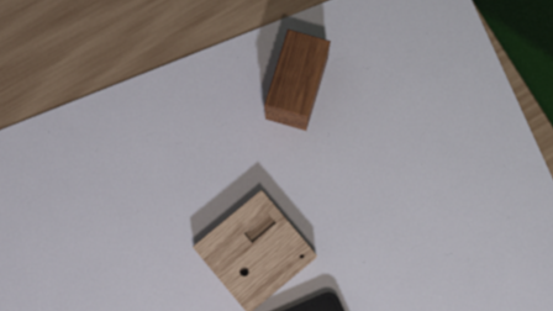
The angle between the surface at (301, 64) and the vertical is 90 deg.
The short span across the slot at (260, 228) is 0.012 m.
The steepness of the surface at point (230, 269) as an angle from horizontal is 0 deg.
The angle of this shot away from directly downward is 13 deg.
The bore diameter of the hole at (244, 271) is 0.009 m.
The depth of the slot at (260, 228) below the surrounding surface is 0.009 m.
